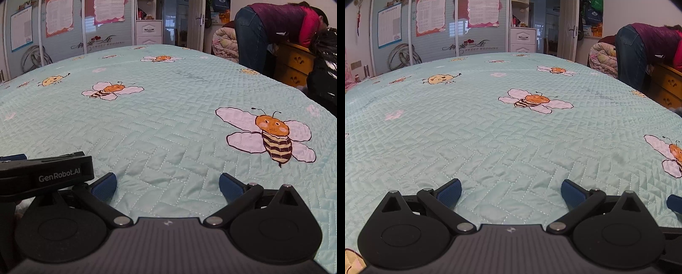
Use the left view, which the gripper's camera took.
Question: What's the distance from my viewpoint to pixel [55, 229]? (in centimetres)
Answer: 4.3 cm

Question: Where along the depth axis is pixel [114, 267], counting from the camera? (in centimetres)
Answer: 3.5 cm

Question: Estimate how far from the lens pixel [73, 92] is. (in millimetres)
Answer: 301 mm

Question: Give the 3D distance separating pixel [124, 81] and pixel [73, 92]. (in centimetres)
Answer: 12.5 cm

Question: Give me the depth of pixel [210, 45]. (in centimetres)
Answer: 206.4 cm

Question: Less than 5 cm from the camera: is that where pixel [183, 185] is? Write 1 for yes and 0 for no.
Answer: 0

